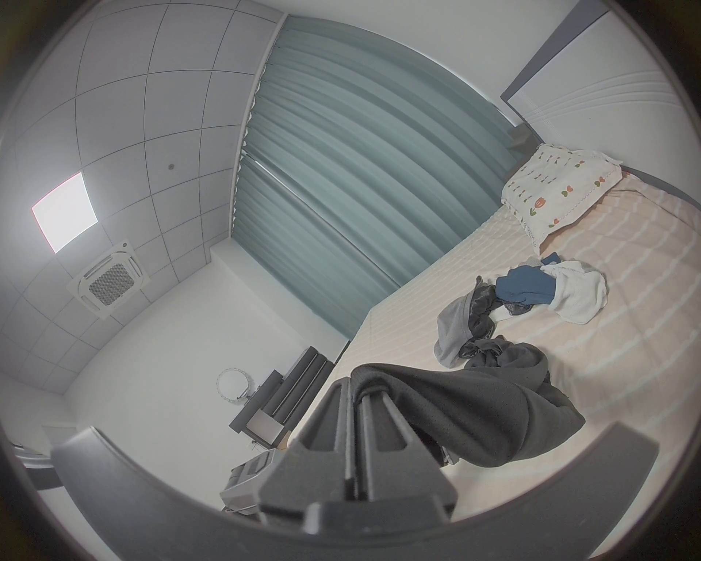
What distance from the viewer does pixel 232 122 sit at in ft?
4.880

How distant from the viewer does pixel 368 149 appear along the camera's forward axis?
53.83 inches

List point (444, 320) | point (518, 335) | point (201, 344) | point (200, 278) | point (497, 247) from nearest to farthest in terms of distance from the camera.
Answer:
1. point (518, 335)
2. point (444, 320)
3. point (497, 247)
4. point (201, 344)
5. point (200, 278)

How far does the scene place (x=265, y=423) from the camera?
2.113 metres

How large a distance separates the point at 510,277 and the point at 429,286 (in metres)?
0.717

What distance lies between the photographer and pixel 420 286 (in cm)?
126.8

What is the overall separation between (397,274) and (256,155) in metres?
2.165

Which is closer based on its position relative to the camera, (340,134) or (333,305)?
(340,134)

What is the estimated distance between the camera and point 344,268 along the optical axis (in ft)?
7.326

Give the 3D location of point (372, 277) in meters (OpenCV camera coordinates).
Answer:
(0.259, -0.044, 2.102)

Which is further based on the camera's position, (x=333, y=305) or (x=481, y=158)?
(x=333, y=305)

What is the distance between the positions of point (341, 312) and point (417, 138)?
7.533 feet

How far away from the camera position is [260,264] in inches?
122.35

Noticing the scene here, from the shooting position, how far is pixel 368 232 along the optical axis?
5.970 feet

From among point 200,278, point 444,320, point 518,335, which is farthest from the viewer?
point 200,278

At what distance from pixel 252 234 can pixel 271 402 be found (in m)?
2.493

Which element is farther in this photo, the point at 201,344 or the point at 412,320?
the point at 201,344

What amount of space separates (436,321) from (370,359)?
49.0cm

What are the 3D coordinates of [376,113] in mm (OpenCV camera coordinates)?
(212, -1308, 1161)

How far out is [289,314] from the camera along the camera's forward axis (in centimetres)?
295.4

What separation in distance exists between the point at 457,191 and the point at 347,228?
108.4 cm

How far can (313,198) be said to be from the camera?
6.135ft

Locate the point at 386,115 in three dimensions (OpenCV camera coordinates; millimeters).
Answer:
(279, -1269, 1147)
